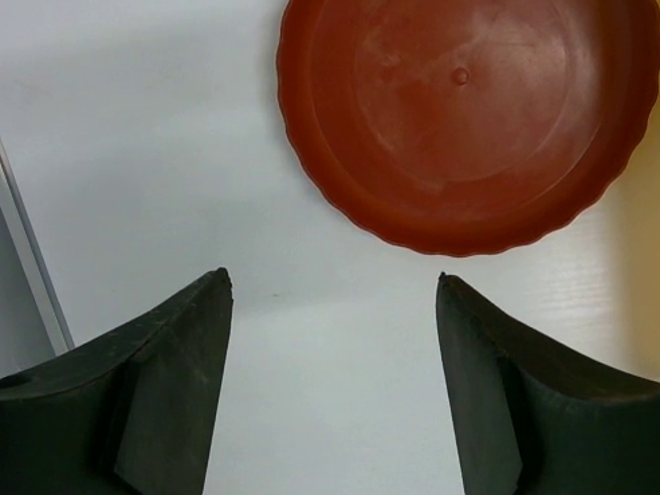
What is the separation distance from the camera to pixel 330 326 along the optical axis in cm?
29.8

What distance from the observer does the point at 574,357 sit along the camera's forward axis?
0.086 meters

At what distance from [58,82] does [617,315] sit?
0.319m

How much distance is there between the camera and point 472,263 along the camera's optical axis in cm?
27.7

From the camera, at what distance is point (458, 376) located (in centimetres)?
11.7

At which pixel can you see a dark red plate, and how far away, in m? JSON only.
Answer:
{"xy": [470, 66], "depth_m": 0.245}

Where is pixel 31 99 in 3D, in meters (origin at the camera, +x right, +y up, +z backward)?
(-0.154, 0.077, -0.276)

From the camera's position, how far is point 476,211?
26.5cm

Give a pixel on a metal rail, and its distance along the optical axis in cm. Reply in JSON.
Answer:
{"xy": [2, 180], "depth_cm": 29.3}

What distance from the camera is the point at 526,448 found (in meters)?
0.073

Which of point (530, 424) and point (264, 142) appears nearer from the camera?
point (530, 424)

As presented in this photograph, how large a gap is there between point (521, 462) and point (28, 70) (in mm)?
293

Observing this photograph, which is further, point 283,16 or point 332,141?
point 332,141

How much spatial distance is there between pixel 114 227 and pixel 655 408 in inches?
11.40

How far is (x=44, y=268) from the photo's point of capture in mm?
307

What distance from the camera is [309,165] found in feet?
0.845

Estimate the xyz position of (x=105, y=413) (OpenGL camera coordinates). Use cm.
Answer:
(-3.2, -2.3, -7.7)

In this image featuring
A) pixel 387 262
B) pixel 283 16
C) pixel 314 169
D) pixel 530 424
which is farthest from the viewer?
pixel 387 262

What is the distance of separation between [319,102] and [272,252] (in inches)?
3.32
